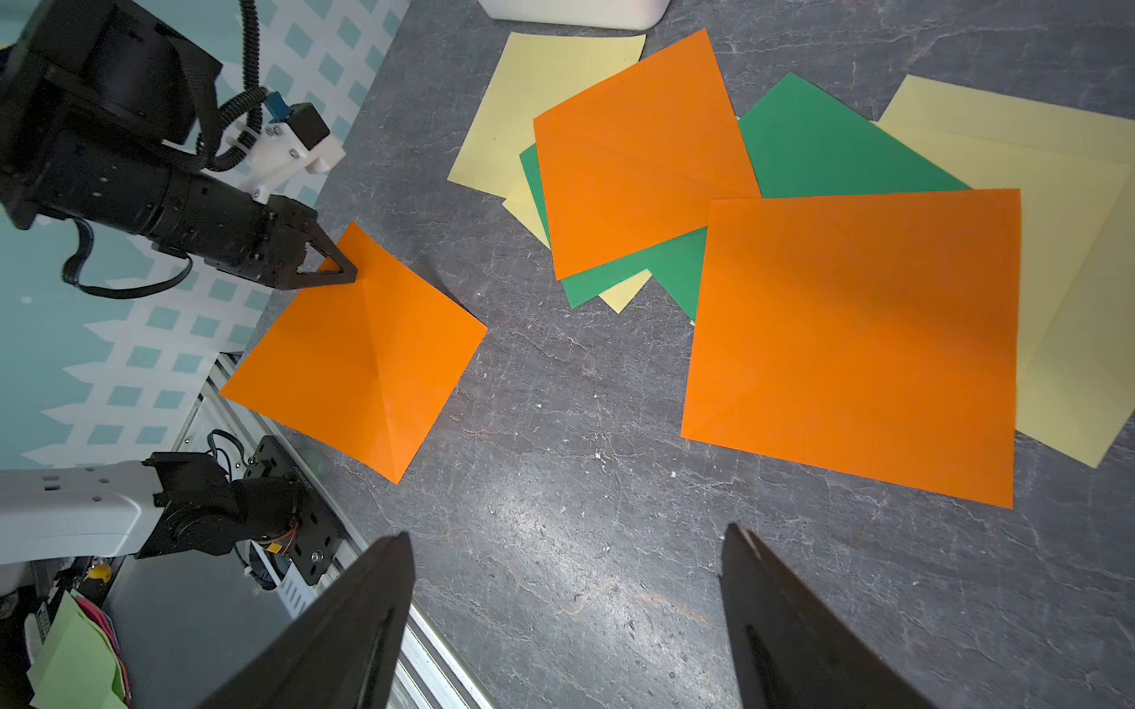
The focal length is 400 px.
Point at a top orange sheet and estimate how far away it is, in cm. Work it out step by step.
Position in the image: (640, 146)
Opposite edges: (544, 188), (735, 117)
Apparent span = √((735 - 544)² + (188 - 117)²) = 204 px
Real span ≈ 19.0 cm
Depth = focal length × real span / apparent span = 400 × 19.0 / 204 = 37.3 cm
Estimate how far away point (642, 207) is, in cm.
37.4
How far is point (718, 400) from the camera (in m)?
0.313
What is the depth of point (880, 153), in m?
0.300
